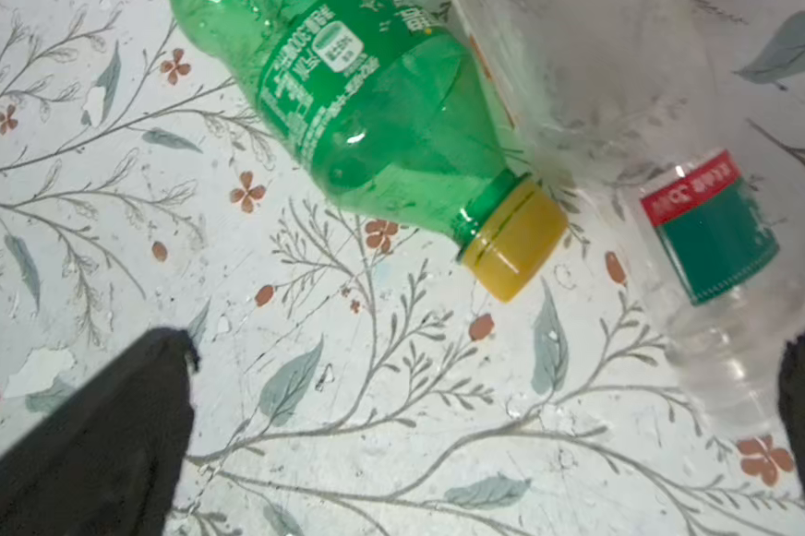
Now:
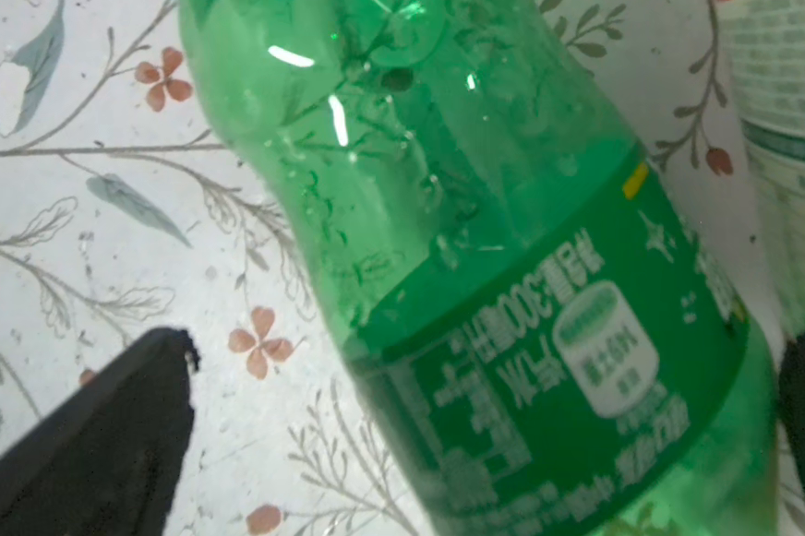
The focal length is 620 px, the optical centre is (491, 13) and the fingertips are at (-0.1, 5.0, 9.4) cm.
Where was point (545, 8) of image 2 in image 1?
out of view
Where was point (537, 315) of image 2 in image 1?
[304, 41]
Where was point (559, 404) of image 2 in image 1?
[319, 72]
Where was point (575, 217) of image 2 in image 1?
out of view
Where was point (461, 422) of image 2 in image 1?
[286, 99]
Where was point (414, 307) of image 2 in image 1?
[263, 61]
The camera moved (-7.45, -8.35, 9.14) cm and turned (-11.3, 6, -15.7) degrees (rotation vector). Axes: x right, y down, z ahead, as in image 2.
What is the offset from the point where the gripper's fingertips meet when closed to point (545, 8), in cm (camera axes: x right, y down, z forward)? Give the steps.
Same point in image 1: out of view, so can't triangulate
Estimated depth ≈ 14.5 cm
Right of the camera = (x − centre x) × depth / focal length = (545 − 491) × 14.5 / 620 = 1.3 cm
Down from the camera = (y − centre y) × depth / focal length = (8 − 13) × 14.5 / 620 = -0.1 cm
Offset = (right, down, depth) − fingertips = (1.3, -0.1, 14.5) − (-0.1, 5.0, 9.4) = (1.4, -5.1, 5.1) cm
Would the fingertips close on that exact spot? no
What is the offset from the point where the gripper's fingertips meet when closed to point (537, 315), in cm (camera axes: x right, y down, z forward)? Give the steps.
Same point in image 1: (304, 41)
Lens distortion: small
With the camera's turn undone = (304, 41) rotated by (11.3, -6, 15.7) degrees = (243, -146)
Disparity in y = -146 − 315 = -461 px
Pixels from centre = -146 − 13 = -159 px
Depth = (focal length × move down − pixels from centre × move ahead) / disparity = (620 × (-8.35) − (-159) × 9.14) / (-461) = (-5177 − (-1453.26)) / (-461) = -3723.74 / (-461) = 8.1 cm
Right of the camera ≈ 0.6 cm
Down from the camera ≈ 3.7 cm
Offset = (right, down, depth) − fingertips = (0.6, 3.7, 8.1) − (-0.1, 5.0, 9.4) = (0.7, -1.3, -1.3) cm
Would the fingertips close on that exact spot? no
